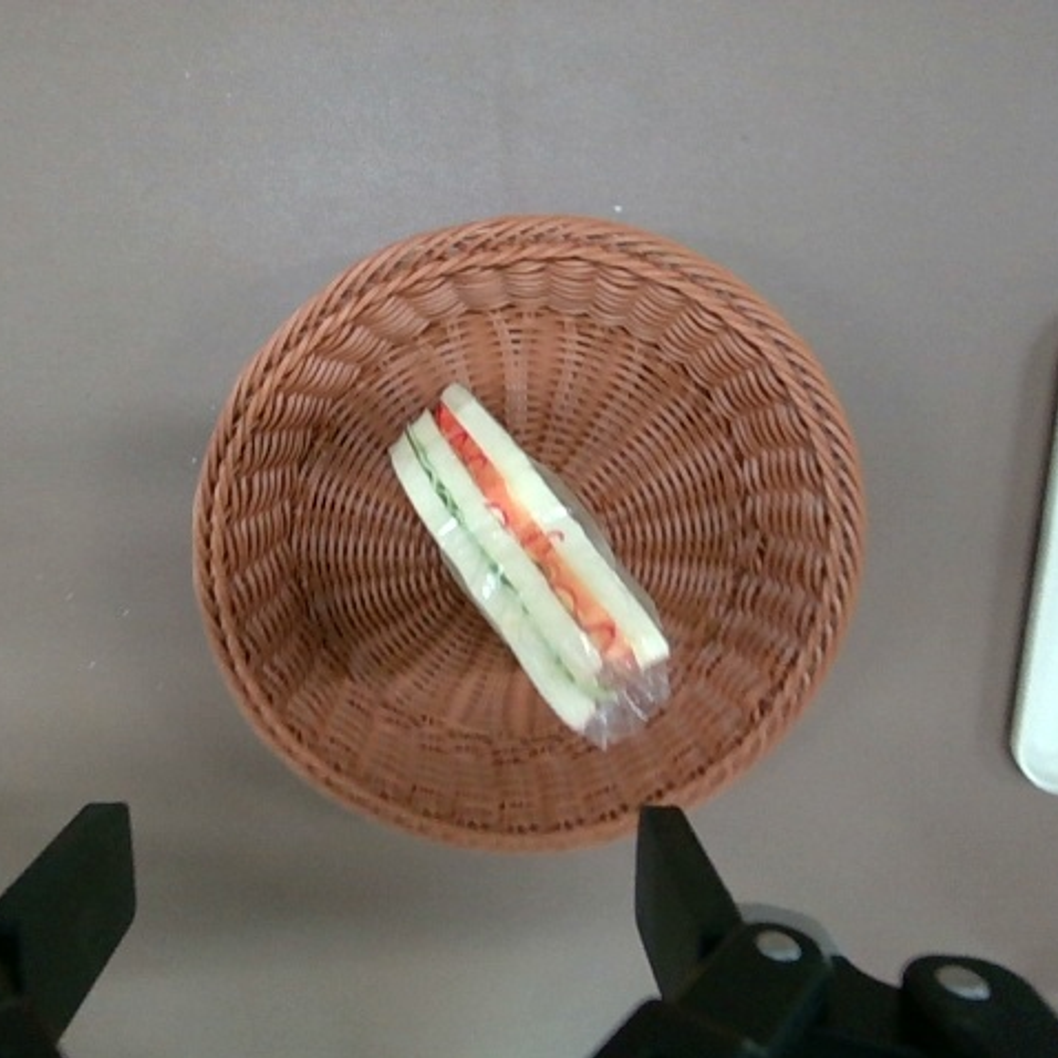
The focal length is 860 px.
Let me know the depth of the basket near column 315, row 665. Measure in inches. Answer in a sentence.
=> The depth of the basket near column 315, row 665 is 16.7 in.
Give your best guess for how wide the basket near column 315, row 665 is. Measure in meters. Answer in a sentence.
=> In reality, the basket near column 315, row 665 is 0.289 m wide.
